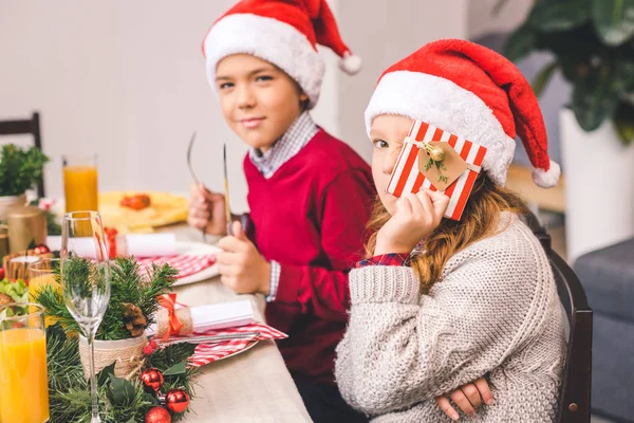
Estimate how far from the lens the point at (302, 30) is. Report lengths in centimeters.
196.0 cm.

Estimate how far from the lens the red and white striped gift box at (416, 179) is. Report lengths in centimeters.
149.3 cm.

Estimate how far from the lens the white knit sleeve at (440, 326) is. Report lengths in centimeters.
141.8 cm.

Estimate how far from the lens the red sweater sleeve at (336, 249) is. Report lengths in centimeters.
184.6 cm.

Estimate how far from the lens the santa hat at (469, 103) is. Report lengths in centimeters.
150.0 cm.

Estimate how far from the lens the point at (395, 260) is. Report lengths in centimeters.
148.5 cm.

